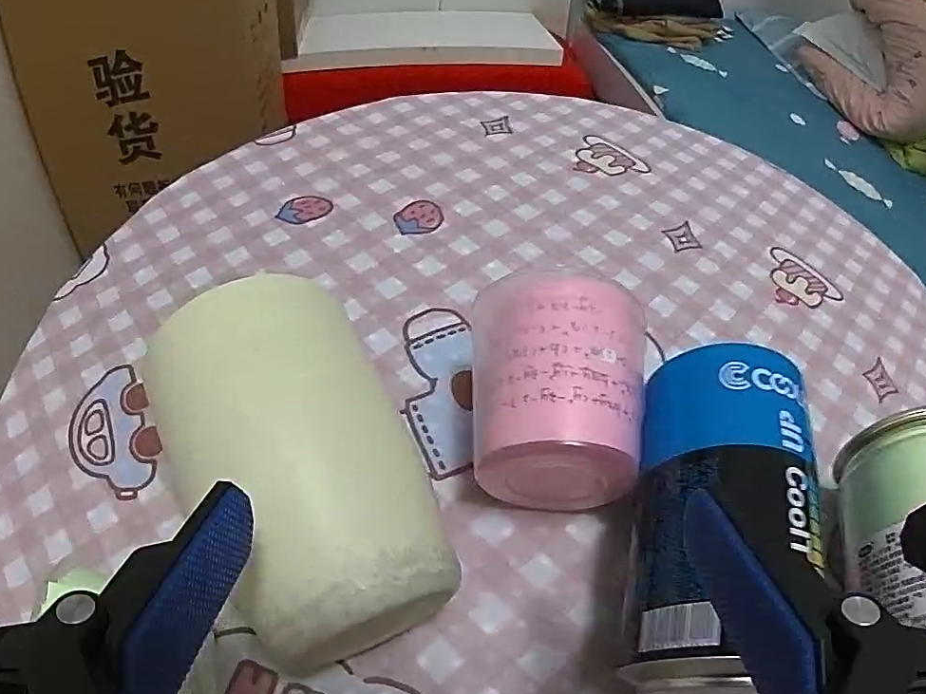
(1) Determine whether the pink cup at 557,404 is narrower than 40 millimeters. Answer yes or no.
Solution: No.
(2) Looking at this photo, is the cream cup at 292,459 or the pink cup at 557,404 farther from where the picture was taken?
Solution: pink cup
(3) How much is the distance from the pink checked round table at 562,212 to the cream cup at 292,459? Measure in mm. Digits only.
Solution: 238
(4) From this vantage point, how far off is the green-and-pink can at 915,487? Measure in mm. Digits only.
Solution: 156
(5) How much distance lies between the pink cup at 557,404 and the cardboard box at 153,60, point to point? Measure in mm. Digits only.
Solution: 921
